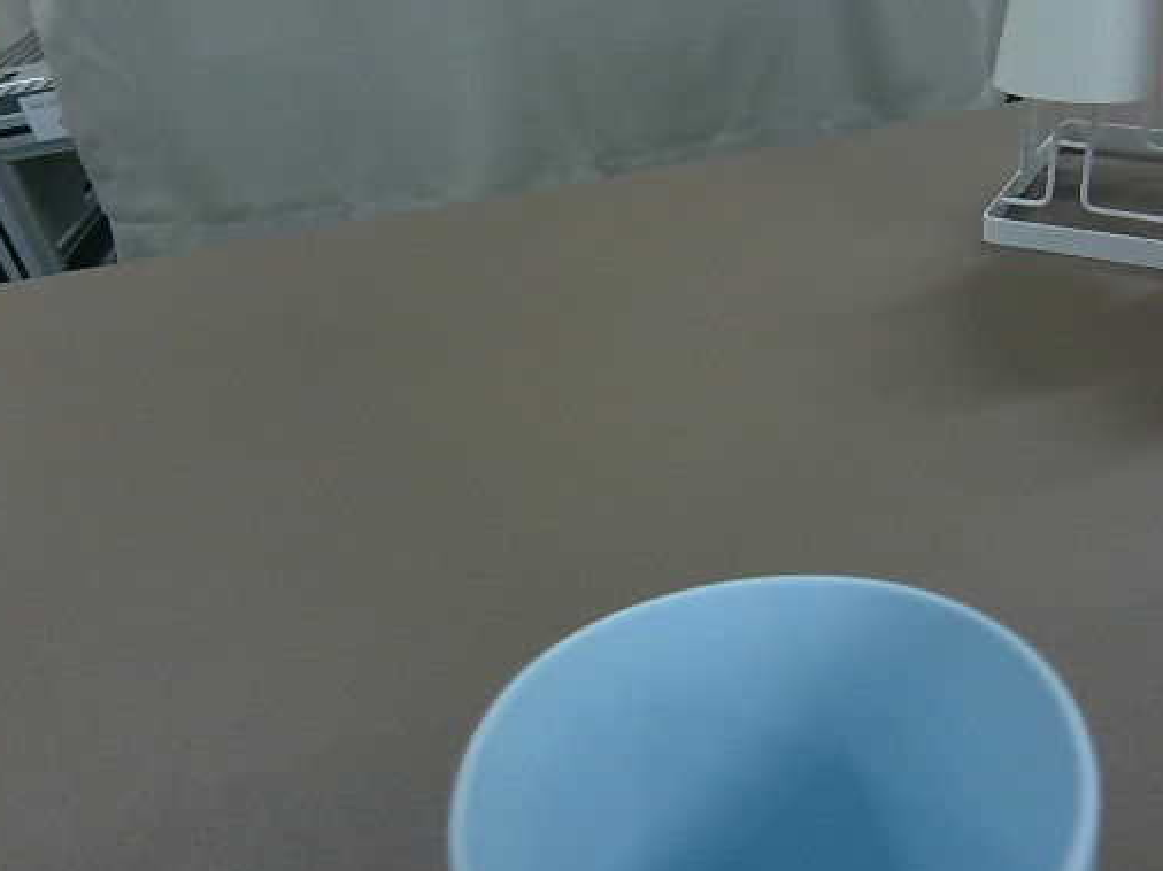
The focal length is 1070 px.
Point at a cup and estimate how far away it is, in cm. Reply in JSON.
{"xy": [830, 761], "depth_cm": 18.4}
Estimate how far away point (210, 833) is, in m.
0.301
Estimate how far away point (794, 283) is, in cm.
52.6
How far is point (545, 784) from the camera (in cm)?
16.7
